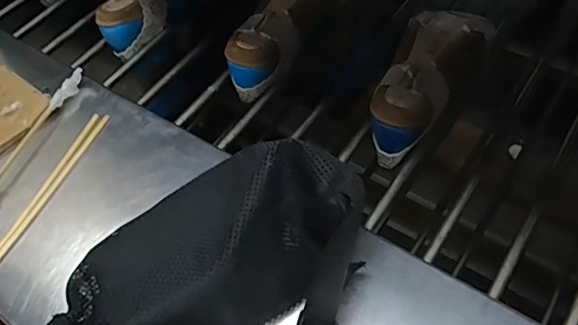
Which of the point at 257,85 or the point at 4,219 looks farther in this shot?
the point at 257,85

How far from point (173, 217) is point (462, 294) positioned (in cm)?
23.9

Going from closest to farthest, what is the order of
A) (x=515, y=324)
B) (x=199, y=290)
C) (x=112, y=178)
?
(x=199, y=290), (x=515, y=324), (x=112, y=178)

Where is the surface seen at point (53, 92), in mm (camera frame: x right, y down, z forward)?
(-263, -78, 580)

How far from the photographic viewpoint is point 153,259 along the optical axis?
377mm

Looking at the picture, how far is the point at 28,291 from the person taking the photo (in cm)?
45.6

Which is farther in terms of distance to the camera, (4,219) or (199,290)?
(4,219)

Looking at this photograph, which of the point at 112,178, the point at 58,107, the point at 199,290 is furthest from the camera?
the point at 58,107

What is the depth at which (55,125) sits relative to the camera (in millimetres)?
581

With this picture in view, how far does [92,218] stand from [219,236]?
18.5 cm

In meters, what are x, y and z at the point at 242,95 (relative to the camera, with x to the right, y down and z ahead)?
(-0.055, -0.081, 0.616)

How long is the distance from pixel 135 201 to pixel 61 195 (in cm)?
7.8

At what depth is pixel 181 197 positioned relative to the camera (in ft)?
1.377

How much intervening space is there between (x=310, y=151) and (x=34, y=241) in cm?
29.0

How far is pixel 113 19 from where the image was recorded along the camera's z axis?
0.663 m

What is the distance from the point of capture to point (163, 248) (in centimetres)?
38.1

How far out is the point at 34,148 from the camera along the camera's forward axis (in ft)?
1.840

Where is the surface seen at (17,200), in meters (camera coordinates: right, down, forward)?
(-0.281, 0.039, 0.539)

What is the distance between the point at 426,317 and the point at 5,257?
15.02 inches

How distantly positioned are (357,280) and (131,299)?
18.0cm

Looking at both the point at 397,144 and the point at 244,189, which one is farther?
the point at 397,144

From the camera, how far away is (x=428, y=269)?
0.429 meters

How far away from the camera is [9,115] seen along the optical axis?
0.575 meters
